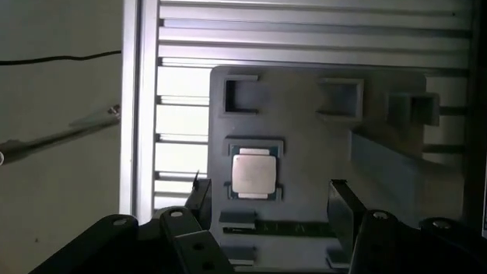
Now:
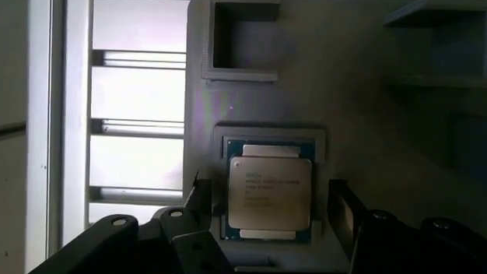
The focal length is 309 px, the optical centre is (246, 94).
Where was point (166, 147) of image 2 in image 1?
[198, 149]
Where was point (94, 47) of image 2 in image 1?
[157, 94]
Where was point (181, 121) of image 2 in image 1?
[206, 135]
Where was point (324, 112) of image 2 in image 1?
[284, 130]
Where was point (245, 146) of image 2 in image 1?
[241, 149]
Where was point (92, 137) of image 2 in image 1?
[156, 144]
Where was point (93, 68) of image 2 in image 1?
[157, 105]
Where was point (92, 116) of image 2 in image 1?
[156, 132]
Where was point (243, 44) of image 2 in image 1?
[240, 94]
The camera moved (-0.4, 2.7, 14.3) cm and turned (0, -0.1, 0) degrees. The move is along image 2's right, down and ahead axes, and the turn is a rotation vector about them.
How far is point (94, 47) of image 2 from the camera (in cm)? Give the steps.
Match in image 1: (157, 94)
Lens distortion: small
Without the rotation = (157, 94) rotated by (0, 0.1, 0) degrees = (158, 94)
Parallax in x = 158 − 94 = 64 px
Pixels from centre = 158 − 246 = -88 px
Depth = (focal length × move right − pixels from centre × move ahead) / parallax = (309 × (-0.4) − (-88) × 14.3) / 64 = (-123.6 − (-1258.4)) / 64 = 1134.8 / 64 = 17.7 cm
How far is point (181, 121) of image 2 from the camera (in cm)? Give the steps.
Match in image 1: (206, 135)
Lens distortion: small
Without the rotation = (206, 135) rotated by (0, 0.1, 0) degrees = (207, 135)
Parallax in x = 207 − 181 = 26 px
Pixels from centre = 207 − 246 = -39 px
Depth = (focal length × move right − pixels from centre × move ahead) / parallax = (309 × (-0.4) − (-39) × 14.3) / 26 = (-123.6 − (-557.7)) / 26 = 434.1 / 26 = 16.7 cm
